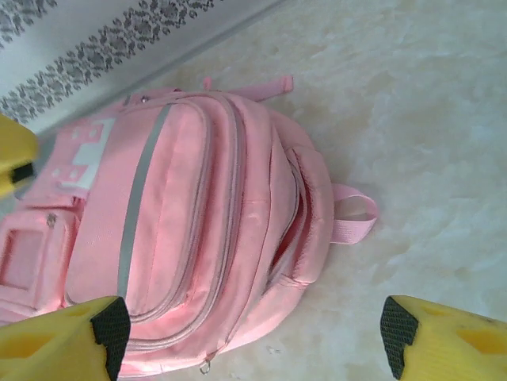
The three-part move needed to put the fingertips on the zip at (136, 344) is 10.4 cm left, 16.8 cm down and 12.1 cm forward.
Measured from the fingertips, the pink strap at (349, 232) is 24.9 cm away.
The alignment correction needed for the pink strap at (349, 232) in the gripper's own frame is 10.0 cm right and 10.3 cm down.
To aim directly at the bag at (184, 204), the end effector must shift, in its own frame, down.
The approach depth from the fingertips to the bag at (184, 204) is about 17.7 cm.
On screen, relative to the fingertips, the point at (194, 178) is higher.
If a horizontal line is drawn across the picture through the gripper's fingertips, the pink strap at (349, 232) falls above it.
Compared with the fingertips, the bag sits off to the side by 6.2 cm left.
